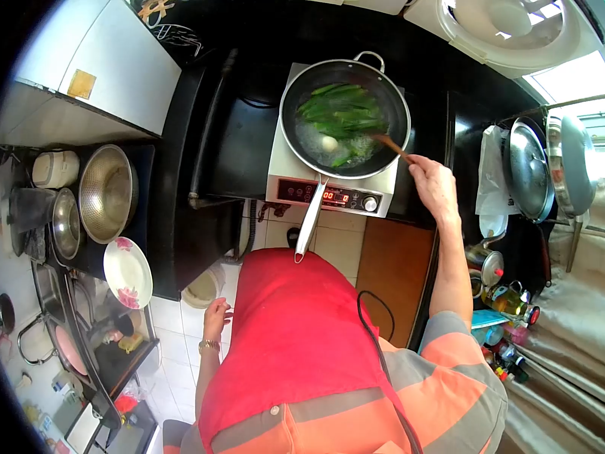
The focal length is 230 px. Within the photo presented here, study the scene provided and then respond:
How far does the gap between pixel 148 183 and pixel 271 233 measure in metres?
0.942

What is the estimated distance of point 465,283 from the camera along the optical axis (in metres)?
0.338

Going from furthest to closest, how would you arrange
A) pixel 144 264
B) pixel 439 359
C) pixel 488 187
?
1. pixel 488 187
2. pixel 144 264
3. pixel 439 359

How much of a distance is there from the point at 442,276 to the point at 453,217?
11.2 centimetres

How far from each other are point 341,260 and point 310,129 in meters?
0.999

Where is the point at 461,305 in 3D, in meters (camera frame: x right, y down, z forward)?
(0.284, 0.142, 0.331)

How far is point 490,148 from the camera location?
19.92 inches

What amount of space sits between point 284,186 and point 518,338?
3.093 feet

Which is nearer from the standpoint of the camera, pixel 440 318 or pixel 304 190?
pixel 440 318

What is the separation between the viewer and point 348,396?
0.595 ft

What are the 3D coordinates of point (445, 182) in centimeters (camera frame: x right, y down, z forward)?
(25.2, -8.2, 35.2)

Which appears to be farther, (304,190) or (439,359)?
(304,190)

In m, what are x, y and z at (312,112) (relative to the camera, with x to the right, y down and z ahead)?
(0.018, -0.307, 0.569)

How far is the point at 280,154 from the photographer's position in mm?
593

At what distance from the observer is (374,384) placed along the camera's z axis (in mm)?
186

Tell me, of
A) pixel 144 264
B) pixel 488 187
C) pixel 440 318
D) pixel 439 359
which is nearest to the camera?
pixel 439 359

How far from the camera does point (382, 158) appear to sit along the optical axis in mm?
592

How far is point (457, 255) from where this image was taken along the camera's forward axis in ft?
1.115

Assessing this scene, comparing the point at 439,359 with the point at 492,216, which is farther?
the point at 492,216

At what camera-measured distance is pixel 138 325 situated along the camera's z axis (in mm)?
1299

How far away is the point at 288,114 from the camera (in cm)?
55.3

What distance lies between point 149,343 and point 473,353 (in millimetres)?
2012

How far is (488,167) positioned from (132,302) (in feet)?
3.784
